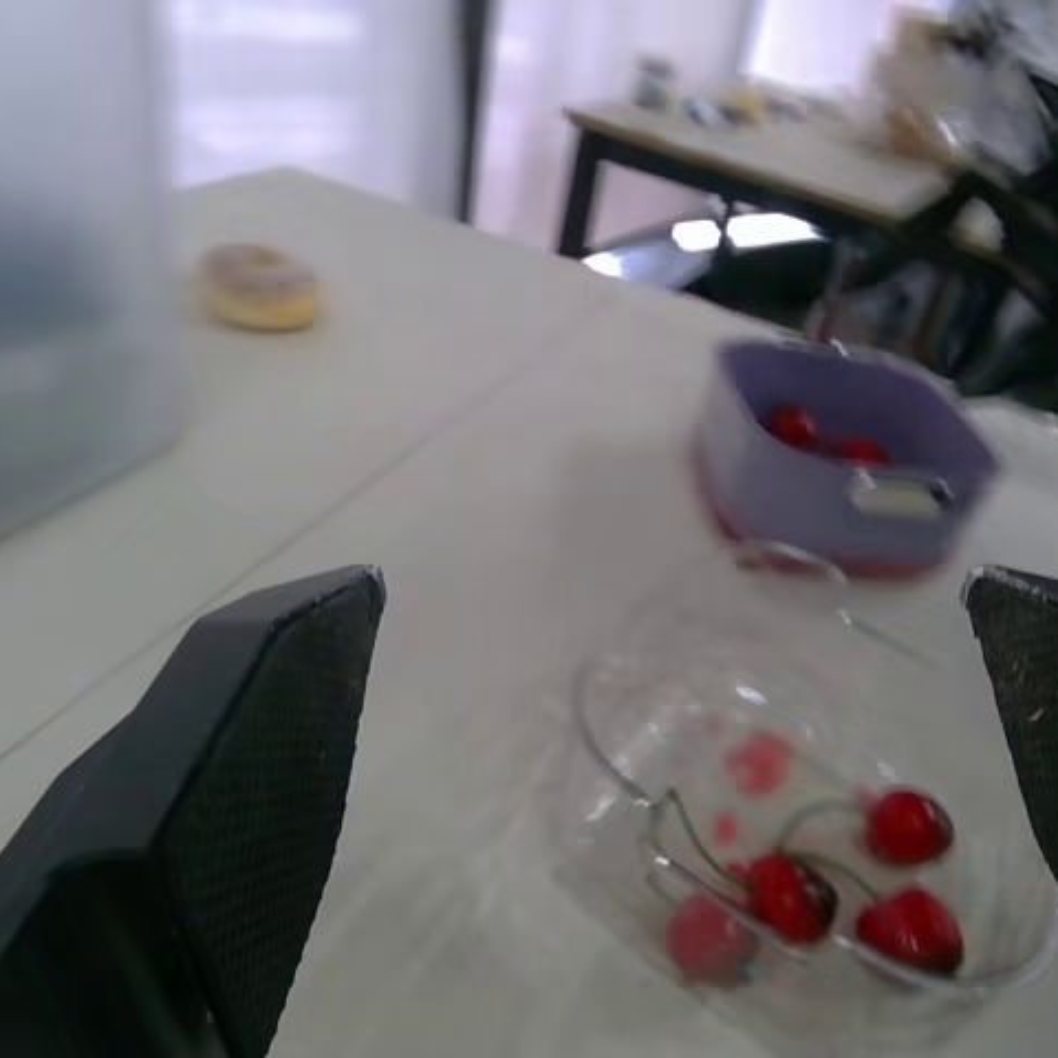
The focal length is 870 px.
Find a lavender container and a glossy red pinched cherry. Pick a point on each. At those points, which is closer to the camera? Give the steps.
Lavender container: at (876, 519), depth: about 44.2 cm
Glossy red pinched cherry: at (787, 893), depth: about 27.8 cm
Comparison: 27.8 < 44.2
Closer: glossy red pinched cherry
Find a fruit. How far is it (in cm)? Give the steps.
Location: (907, 926)
Edge pixels: (901, 962), (927, 894)
Span in pixels = sqrt((927 - 901)^2 + (962 - 894)^2) = 73 px
Actual span: about 2.3 cm
Distance from the camera = focal length * actual span / span in pixels = 870 * 2.3 / 73 = 27.4 cm
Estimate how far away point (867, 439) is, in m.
0.540
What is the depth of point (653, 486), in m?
0.498
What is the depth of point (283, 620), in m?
0.075
